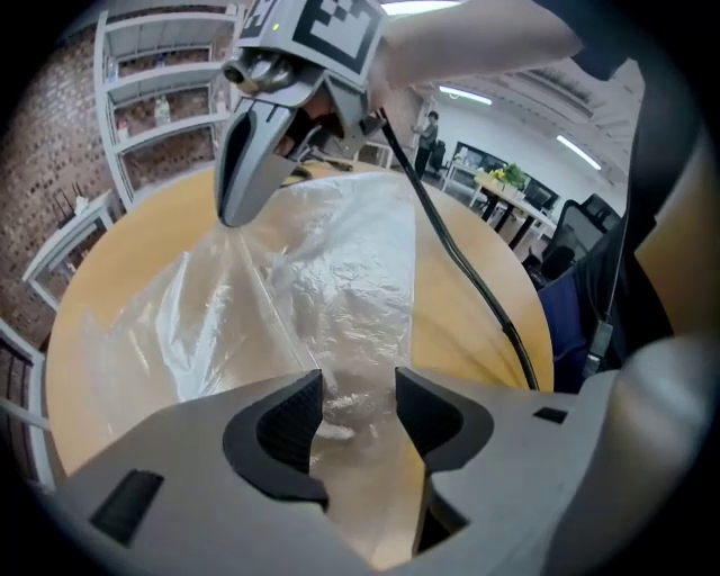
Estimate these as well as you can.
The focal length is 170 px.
**Need the closer of the surface at (456, 147) and the surface at (380, 199) to the camera. Reply in plain English.**
In the depth comparison of the surface at (456, 147) and the surface at (380, 199), the closer one is the surface at (380, 199).

**At what distance from the camera does the surface at (255, 179) appear? Reply in plain English.**
The camera is separated from the surface at (255, 179) by 10.7 centimeters.

**I'd like the distance from the camera to the surface at (297, 210). Reply in plain English.**
The camera sees the surface at (297, 210) at a depth of 24.2 centimeters.

**Does the gap between the lens and the surface at (221, 170) exceed 20 centimeters? (yes/no)**
no

**How far apart, point to point, are the surface at (255, 179) and the surface at (297, 210)? Reply in plain English.**
Between the surface at (255, 179) and the surface at (297, 210), the distance is 14.0 centimeters.

**how far away is the surface at (425, 228) from the camera in this shot
Reply in plain English.**
The distance between the lens and the surface at (425, 228) is 26.4 centimeters.

